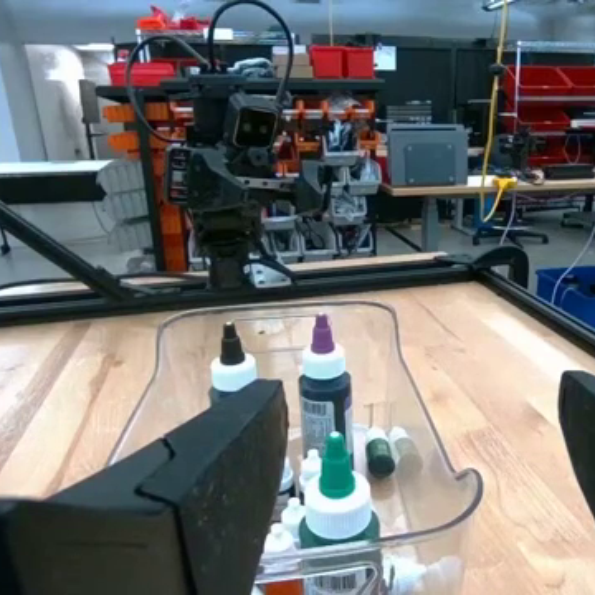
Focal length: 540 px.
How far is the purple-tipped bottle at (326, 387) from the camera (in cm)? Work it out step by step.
Physical size: about 2.7 cm
Edges: (299, 389), (350, 387)
Size in pixels = sqrt((350 - 299)^2 + (389 - 387)^2) = 51 px
Depth = focal length * physical size / size in pixels = 540 * 2.7 / 51 = 28.6 cm
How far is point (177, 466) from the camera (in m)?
0.07
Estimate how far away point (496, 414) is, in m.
0.46
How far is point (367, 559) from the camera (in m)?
0.20
